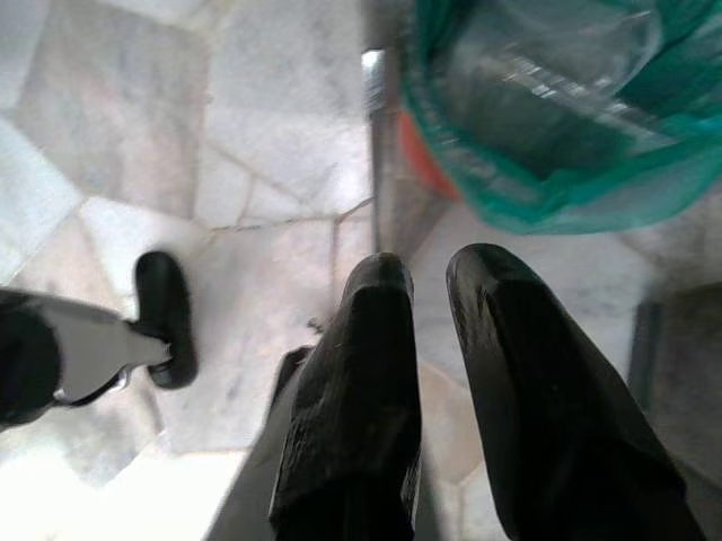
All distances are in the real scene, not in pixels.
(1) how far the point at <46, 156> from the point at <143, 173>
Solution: about 14.3 cm
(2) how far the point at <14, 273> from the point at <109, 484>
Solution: about 33.8 cm
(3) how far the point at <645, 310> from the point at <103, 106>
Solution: about 78.1 cm
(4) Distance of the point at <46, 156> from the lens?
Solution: about 63.9 cm
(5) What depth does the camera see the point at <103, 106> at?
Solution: about 62.9 cm
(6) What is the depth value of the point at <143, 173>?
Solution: about 63.4 cm
